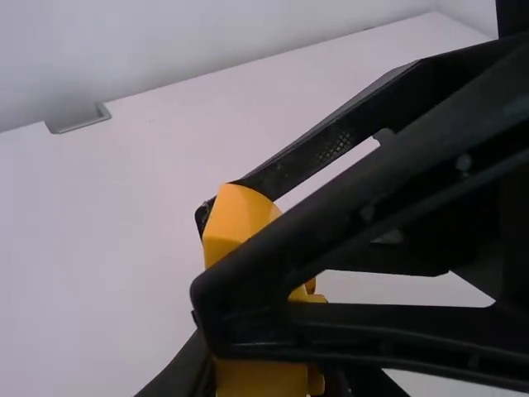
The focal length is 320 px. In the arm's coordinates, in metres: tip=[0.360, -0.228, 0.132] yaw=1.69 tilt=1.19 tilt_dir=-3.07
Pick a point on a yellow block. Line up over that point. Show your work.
Yellow block: pixel (260, 378)
Where the gripper would land: (273, 318)
Error right in the image ≈ -0.004 m
Error up in the image ≈ -0.019 m
Image right, in the arm's axes = (cos(yaw), sin(yaw)) = (cos(1.69), sin(1.69)) = (-0.119, 0.993)
Image up, in the arm's axes = (-sin(yaw), cos(yaw)) = (-0.993, -0.119)
Move = error right × image right + error up × image up = -0.004 × (-0.119, 0.993) + (-0.019) × (-0.993, -0.119) = (0.019, -0.002) m
New position = tip + move = (0.360, -0.228) + (0.019, -0.002) = (0.379, -0.230) m
Length of the move = √(0.019² + (-0.002)²) = 0.019 m
Lined up already (within 0.02 m)? 0.019 < 0.02, so yes
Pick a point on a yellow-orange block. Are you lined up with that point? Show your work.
Yellow-orange block: pixel (236, 217)
Where the gripper would land: (273, 318)
Error right in the image ≈ -0.013 m
Error up in the image ≈ 0.010 m
Image right, in the arm's axes = (cos(yaw), sin(yaw)) = (cos(1.69), sin(1.69)) = (-0.119, 0.993)
Image up, in the arm's axes = (-sin(yaw), cos(yaw)) = (-0.993, -0.119)
Move = error right × image right + error up × image up = -0.013 × (-0.119, 0.993) + 0.010 × (-0.993, -0.119) = (-0.008, -0.014) m
New position = tip + move = (0.360, -0.228) + (-0.008, -0.014) = (0.352, -0.242) m
Length of the move = √((-0.008)² + (-0.014)²) = 0.016 m
Lined up (within 0.02 m)? 0.016 < 0.02, so yes
